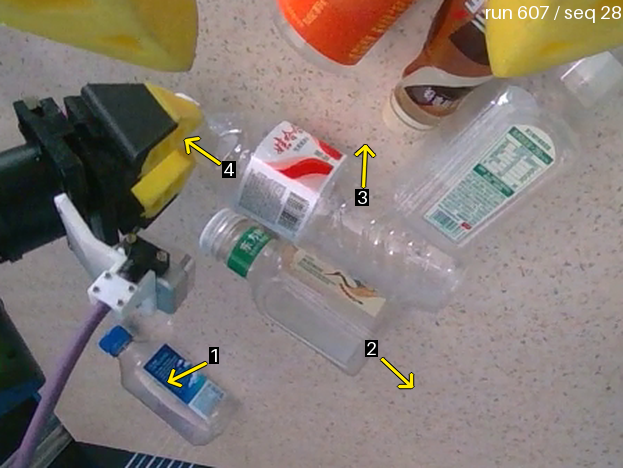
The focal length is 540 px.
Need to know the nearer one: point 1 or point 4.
Point 4 is closest.

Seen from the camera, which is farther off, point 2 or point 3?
That's point 2.

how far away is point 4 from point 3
Somewhere around 12.4 cm.

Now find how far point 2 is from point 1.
I'd say 26.1 cm.

